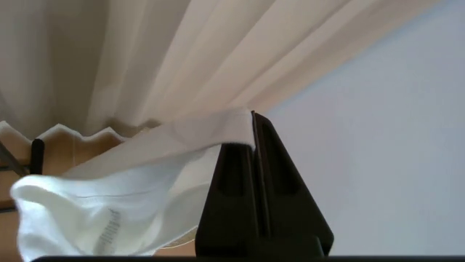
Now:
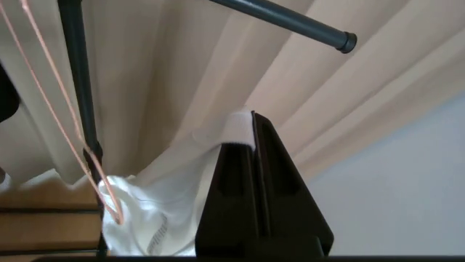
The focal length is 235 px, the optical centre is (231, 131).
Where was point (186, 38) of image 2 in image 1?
out of view
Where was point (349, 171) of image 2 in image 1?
[289, 111]
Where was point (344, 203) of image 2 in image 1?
[283, 141]
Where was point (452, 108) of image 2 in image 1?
[385, 47]
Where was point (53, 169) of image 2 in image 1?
out of view
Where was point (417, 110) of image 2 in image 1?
[355, 49]
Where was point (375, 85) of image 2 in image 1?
[318, 19]
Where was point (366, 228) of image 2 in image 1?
[301, 163]
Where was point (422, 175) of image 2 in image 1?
[352, 113]
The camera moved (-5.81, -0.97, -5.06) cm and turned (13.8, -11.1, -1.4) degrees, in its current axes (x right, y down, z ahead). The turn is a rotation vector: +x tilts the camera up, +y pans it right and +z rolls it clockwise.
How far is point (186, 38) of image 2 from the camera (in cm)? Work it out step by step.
Same point in image 1: out of view, so can't triangulate
Depth by eye ≈ 50.7 cm
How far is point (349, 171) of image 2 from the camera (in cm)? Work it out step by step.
Same point in image 1: (289, 111)
Lens distortion: small
Without the rotation = (289, 111) rotated by (-13.8, 11.1, 1.4) degrees = (341, 171)
Parallax in x = 341 − 349 = -8 px, too small to triangulate
Depth by eye ≈ 101.5 cm
